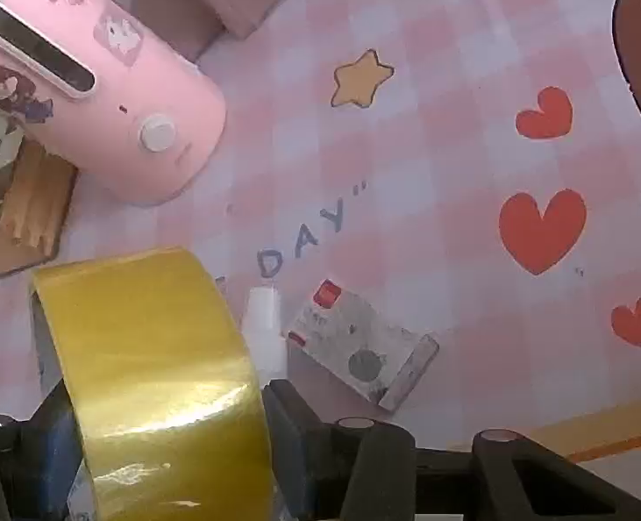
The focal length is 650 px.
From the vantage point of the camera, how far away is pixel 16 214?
38.2cm

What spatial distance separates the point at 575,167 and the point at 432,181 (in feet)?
0.205

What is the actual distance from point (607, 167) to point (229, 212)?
0.187m

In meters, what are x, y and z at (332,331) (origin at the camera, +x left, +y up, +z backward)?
(-0.005, -0.027, -0.249)

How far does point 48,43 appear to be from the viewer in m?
0.266

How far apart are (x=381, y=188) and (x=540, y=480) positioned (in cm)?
21.0

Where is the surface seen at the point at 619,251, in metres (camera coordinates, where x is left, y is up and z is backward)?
(-0.107, 0.002, -0.216)

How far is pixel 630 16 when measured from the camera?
0.246 meters

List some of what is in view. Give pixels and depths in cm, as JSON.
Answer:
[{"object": "yellow tape roll", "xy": [160, 401], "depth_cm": 12.3}, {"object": "small white printed box", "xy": [361, 348], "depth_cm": 23.9}]

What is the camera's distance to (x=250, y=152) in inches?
13.49

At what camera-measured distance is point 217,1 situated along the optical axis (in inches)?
14.50

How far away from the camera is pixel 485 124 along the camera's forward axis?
268 millimetres

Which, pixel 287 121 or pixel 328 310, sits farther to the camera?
pixel 287 121

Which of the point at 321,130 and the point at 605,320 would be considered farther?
the point at 321,130

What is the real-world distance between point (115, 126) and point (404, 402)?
0.637 feet

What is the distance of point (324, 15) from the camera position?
0.354 meters

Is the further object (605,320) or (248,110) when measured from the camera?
(248,110)

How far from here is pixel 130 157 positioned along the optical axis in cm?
33.0
